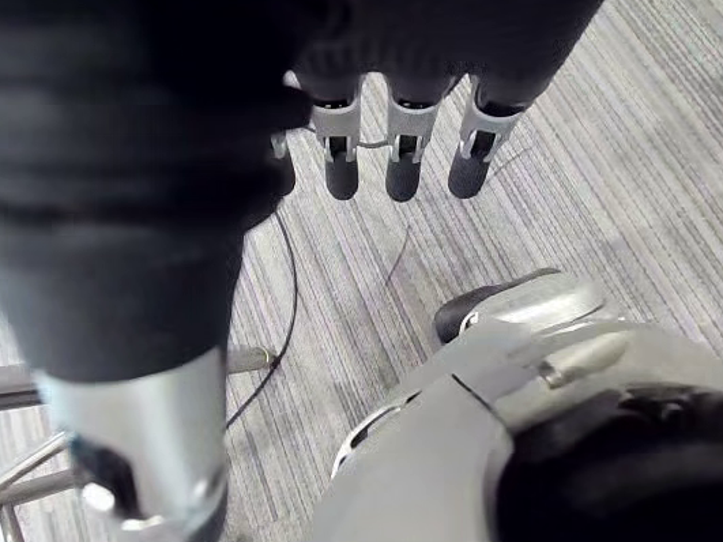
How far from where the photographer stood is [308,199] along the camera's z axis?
69.8 centimetres

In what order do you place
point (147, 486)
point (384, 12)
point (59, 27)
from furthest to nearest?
point (147, 486)
point (384, 12)
point (59, 27)

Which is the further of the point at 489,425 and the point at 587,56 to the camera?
the point at 587,56

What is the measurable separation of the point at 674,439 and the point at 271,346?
0.618 meters

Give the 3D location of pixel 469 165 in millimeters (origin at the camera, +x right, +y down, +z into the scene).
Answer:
(42, -42, 163)

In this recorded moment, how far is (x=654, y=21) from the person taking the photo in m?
0.572

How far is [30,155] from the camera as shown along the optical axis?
0.046 metres

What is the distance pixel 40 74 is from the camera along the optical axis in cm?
4.3

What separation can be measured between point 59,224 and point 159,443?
5.4cm

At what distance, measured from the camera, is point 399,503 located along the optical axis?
11.0cm

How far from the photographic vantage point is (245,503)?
0.660m

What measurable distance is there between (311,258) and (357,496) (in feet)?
1.895

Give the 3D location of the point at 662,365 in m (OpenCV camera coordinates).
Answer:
(0.119, 0.038, 0.167)

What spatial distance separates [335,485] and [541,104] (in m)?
0.624

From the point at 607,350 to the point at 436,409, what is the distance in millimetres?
68

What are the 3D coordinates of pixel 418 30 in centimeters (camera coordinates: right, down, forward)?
(0.9, -4.0, 6.8)

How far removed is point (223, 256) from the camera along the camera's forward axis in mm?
65

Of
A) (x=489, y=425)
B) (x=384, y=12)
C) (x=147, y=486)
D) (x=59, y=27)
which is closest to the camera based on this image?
(x=59, y=27)

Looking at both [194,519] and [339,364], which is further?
[339,364]

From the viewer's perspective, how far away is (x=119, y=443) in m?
0.081

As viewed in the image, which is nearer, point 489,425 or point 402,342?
point 489,425

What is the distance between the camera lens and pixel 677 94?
0.554 metres

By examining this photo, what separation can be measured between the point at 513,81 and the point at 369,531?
0.114 metres
